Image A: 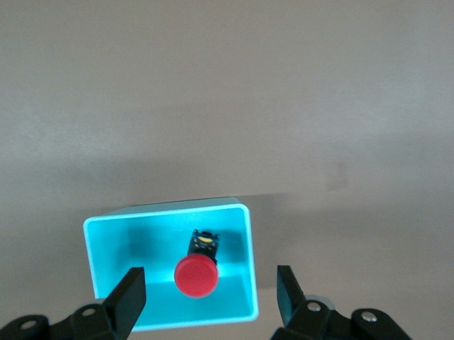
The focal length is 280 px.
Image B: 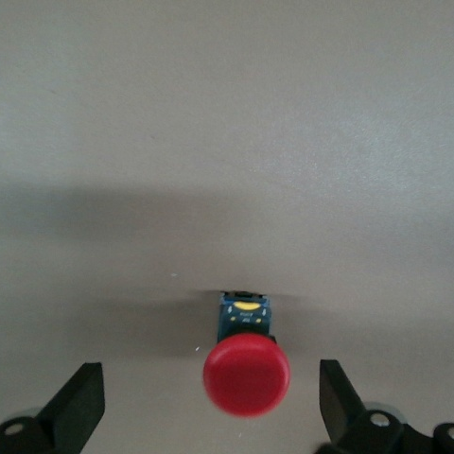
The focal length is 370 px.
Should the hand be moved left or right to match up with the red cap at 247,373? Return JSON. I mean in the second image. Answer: {"estimate": "right"}
